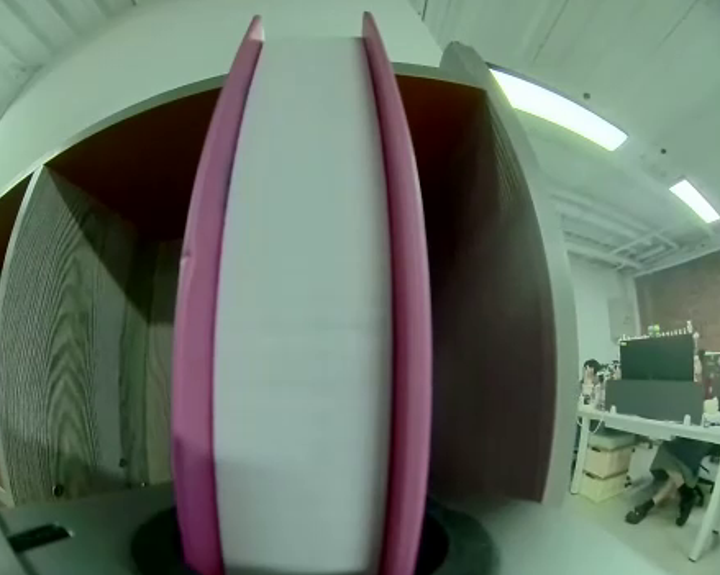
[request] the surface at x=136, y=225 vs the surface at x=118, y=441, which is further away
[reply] The surface at x=136, y=225.
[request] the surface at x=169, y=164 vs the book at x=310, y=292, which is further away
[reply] The surface at x=169, y=164.
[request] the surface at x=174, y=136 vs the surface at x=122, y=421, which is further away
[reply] The surface at x=122, y=421.
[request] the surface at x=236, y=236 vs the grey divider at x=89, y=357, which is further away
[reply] The grey divider at x=89, y=357.
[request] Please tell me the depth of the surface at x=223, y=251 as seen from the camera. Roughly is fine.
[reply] 2 inches.
